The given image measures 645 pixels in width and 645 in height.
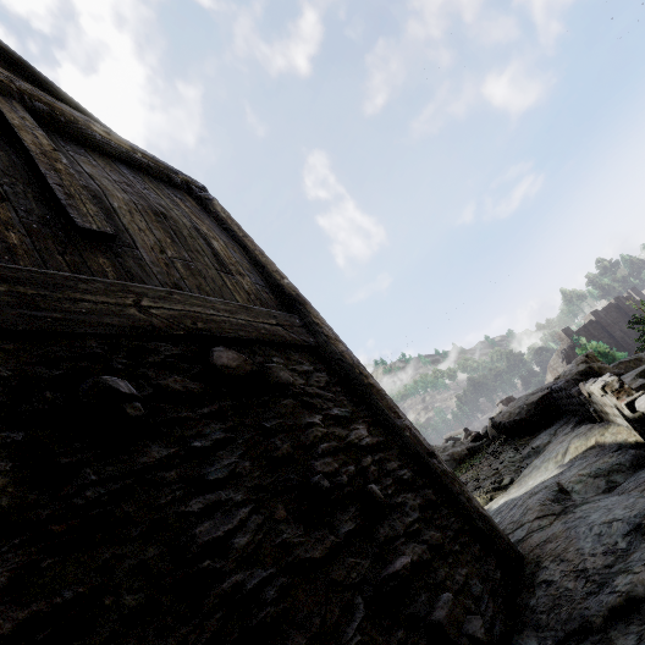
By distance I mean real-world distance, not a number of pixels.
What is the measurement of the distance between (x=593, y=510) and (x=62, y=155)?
4.95 meters

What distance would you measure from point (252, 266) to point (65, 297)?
232cm

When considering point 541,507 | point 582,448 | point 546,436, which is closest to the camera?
point 541,507

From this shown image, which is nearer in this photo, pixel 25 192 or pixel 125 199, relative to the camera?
pixel 25 192

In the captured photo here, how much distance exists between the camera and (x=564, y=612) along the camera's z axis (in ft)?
6.95

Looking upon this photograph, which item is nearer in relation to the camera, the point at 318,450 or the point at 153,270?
the point at 318,450

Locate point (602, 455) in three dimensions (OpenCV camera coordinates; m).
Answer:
(3.51, 1.67, 4.68)

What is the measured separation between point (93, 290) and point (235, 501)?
4.45 feet

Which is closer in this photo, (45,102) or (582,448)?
(45,102)

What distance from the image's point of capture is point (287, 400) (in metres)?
2.74

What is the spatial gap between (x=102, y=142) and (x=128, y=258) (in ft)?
5.93

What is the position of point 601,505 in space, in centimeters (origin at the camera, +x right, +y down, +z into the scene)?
(236, 155, 312)

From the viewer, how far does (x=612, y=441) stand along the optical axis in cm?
486

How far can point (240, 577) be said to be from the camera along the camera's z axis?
4.99ft

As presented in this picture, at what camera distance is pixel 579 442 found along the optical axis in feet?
18.5

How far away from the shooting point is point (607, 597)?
1.97 meters

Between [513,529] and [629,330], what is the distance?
52372mm

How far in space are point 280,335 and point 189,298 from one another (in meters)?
0.85

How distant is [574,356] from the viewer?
41.2 m

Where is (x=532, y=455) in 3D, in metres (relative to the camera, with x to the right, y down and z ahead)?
(4.52, 2.88, 8.11)

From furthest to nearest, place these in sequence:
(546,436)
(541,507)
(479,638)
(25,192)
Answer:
1. (546,436)
2. (541,507)
3. (25,192)
4. (479,638)

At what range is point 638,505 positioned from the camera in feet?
8.92

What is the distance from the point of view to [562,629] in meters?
2.03
